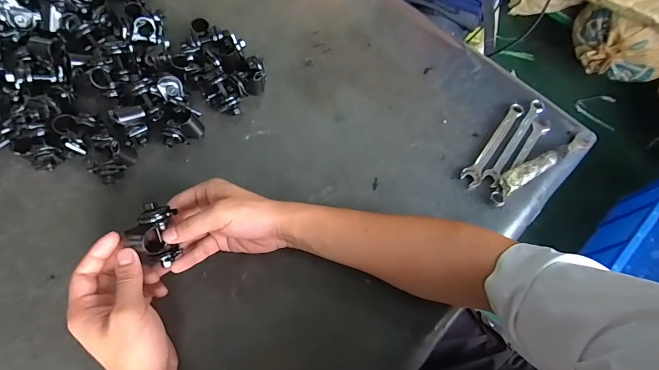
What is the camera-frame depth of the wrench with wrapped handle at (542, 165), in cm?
48.9
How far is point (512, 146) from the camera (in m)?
0.51
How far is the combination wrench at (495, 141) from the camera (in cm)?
50.6
